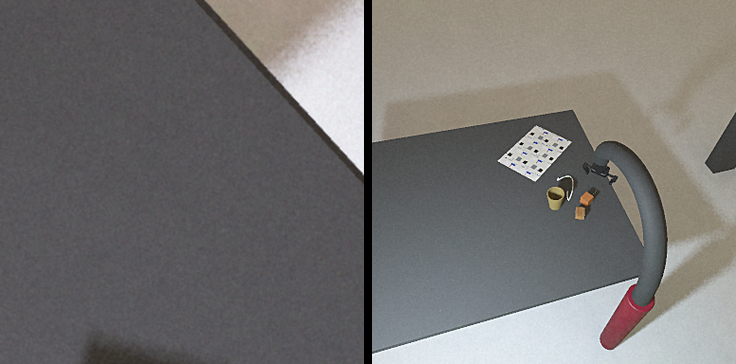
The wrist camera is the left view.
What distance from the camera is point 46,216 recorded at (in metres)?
0.15

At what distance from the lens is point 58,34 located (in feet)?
0.47

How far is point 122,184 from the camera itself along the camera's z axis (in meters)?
0.15

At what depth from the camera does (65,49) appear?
0.15 meters
